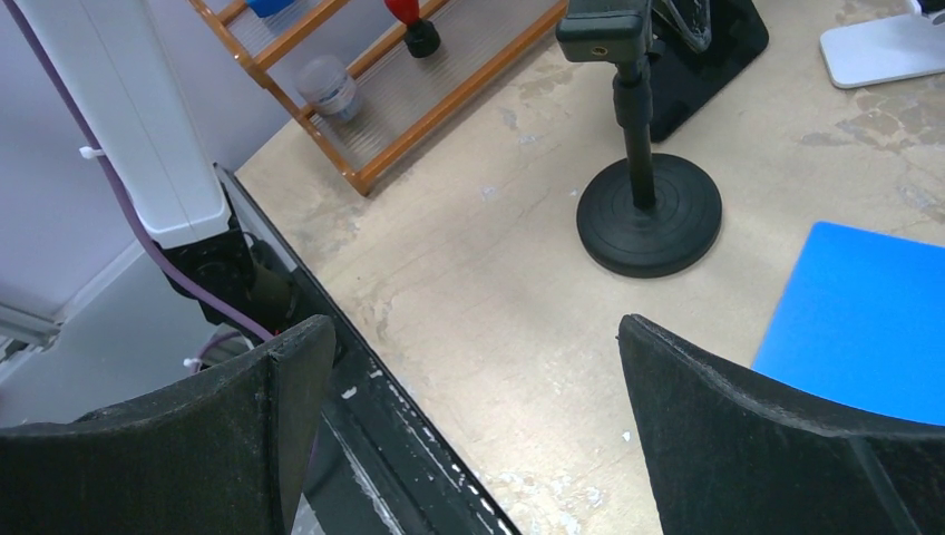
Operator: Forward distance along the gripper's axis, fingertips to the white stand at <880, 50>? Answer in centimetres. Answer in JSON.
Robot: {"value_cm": 29.7}
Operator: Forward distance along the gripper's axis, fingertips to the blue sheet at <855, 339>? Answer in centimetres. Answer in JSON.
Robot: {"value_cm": 7.6}
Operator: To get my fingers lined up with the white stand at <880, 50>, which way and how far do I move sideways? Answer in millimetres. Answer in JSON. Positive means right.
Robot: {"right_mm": 321}
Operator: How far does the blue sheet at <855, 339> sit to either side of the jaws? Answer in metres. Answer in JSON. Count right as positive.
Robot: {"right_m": 0.239}
